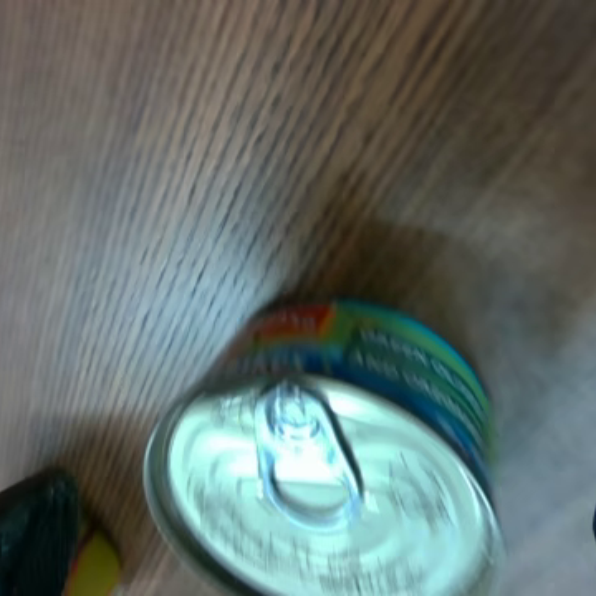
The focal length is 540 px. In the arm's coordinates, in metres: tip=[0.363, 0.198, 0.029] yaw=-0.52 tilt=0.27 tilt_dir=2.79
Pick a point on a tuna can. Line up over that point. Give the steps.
Tuna can: pixel (318, 474)
Going straight down, the gripper lands at: (347, 462)
Error right in the picture ≈ -0.006 m
Error up in the picture ≈ -0.004 m
Picture right, in the arm's axes = (cos(yaw), sin(yaw)) = (cos(-0.52), sin(-0.52)) = (0.868, -0.497)
Picture up, in the arm's axes = (-sin(yaw), cos(yaw)) = (0.497, 0.868)
Move = error right × picture right + error up × picture up = -0.006 × (0.868, -0.497) + (-0.004) × (0.497, 0.868) = (-0.007, 0.000) m
Goal = tip + move = (0.363, 0.198) + (-0.007, 0.000) = (0.356, 0.198) m
Length of the move = √((-0.007)² + 0.000²) = 0.007 m
Lined up to begin with (within 0.02 m)? 0.007 < 0.02, so yes
